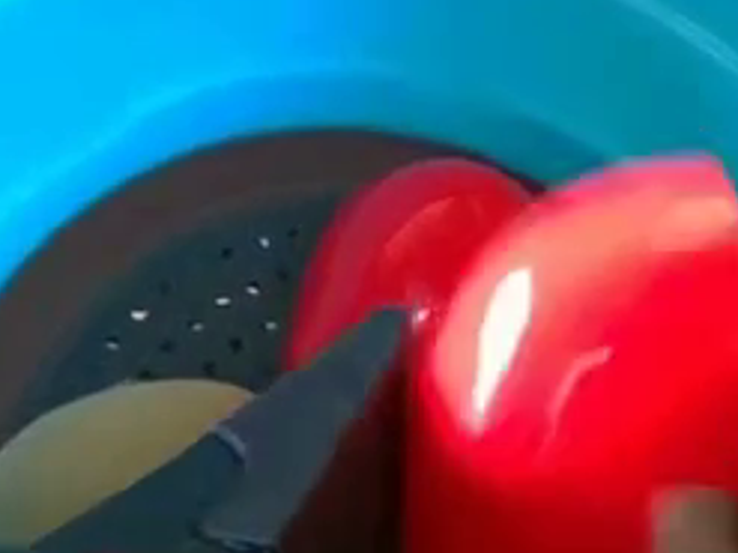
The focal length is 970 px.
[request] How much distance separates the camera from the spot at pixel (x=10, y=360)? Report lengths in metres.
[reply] The camera is 0.170 m from the spot at pixel (x=10, y=360).
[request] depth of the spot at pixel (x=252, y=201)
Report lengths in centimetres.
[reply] 18.7 cm, roughly.
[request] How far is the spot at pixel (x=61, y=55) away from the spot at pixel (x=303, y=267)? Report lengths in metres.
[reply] The distance is about 0.058 m.
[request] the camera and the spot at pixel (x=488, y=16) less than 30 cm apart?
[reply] yes
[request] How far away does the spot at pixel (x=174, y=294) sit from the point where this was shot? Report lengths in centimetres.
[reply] I'd say 18.3 cm.
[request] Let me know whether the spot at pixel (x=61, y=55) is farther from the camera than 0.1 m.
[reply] yes
